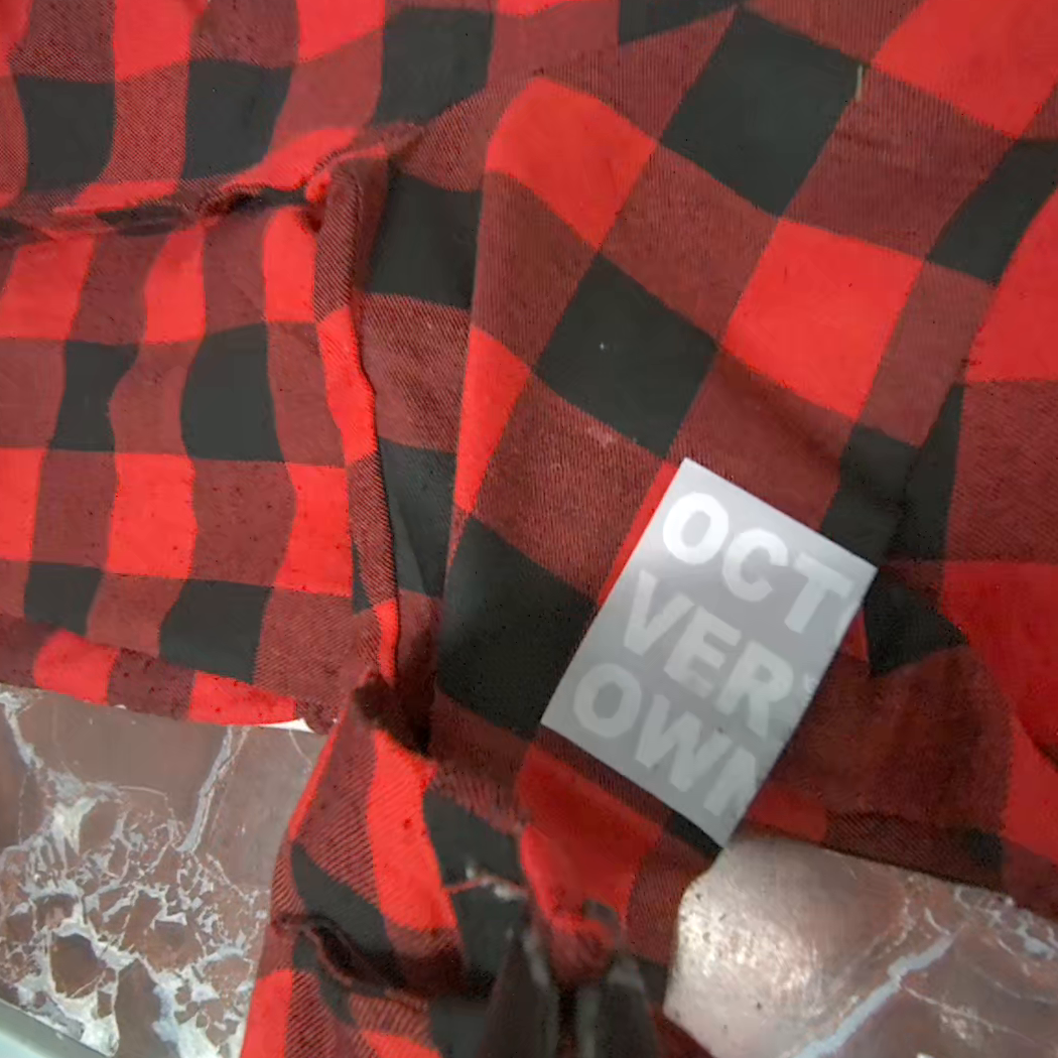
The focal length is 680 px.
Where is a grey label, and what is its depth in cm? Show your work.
Location: (734, 602)
Endpoints: (633, 780), (785, 515)
Size in the image = sqrt((785 - 633)^2 + (780 - 515)^2) = 305 px
Real size ≈ 6.8 cm
Distance from the camera = focal length * real size / size in the image = 680 * 6.8 / 305 = 15.2 cm
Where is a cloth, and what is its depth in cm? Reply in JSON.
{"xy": [296, 261], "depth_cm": 18.6}
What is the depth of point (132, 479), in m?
0.232
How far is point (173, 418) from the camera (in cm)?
22.0
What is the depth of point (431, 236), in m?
0.180
